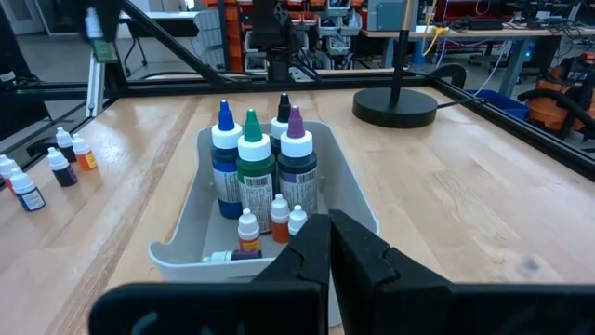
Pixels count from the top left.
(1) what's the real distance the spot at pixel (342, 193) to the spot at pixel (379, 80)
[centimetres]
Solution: 52cm
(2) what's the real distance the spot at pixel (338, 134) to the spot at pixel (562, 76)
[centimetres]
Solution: 274cm
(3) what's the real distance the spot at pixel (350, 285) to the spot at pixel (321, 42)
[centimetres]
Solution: 228cm
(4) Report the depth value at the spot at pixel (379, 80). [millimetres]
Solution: 708mm
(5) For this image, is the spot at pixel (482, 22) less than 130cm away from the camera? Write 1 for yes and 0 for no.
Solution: 0
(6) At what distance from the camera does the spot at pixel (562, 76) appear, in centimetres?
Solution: 229cm
